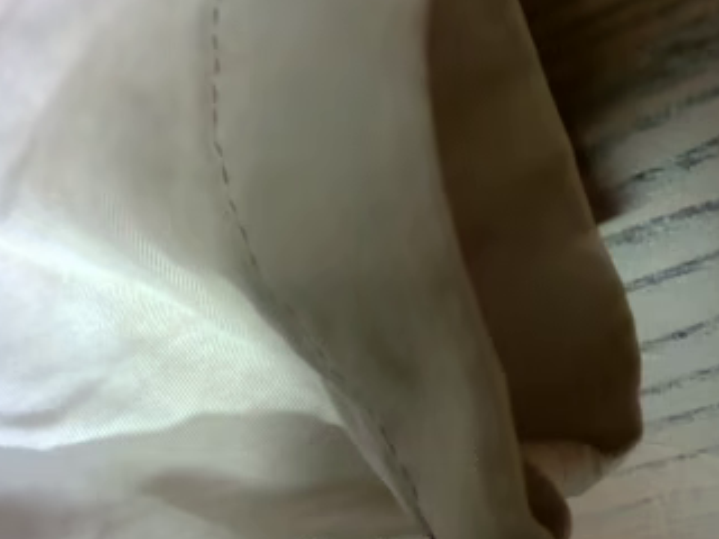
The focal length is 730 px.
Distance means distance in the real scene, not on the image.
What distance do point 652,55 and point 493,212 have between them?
0.03m

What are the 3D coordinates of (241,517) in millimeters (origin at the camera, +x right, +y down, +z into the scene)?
(-26, 56, 168)

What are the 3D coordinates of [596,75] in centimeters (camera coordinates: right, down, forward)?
(3.2, -2.6, 9.6)

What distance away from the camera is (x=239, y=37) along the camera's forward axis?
4.16 inches

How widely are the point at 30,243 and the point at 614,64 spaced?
0.329 ft

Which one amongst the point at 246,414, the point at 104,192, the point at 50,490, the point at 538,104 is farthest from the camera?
the point at 50,490

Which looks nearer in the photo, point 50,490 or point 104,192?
point 104,192

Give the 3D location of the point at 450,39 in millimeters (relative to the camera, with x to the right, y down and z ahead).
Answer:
(12, -30, 97)

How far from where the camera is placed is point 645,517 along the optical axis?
0.14m

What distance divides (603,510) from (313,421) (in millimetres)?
62

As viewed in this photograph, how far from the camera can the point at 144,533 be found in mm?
180

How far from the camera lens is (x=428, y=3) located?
0.09 meters

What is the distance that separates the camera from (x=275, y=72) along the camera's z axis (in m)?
0.10

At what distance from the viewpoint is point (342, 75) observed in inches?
3.93

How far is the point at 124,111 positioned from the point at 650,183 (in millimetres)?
79

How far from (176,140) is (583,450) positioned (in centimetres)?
8.2

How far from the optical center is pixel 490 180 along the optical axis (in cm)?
10.6

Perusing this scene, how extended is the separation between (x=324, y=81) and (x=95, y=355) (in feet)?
0.26

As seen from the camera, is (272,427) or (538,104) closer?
(538,104)

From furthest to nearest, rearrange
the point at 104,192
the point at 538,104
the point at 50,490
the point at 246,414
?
the point at 50,490 > the point at 246,414 > the point at 104,192 > the point at 538,104

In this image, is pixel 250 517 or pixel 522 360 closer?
pixel 522 360

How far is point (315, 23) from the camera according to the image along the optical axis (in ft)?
0.33

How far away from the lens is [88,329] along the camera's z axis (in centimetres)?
14.5
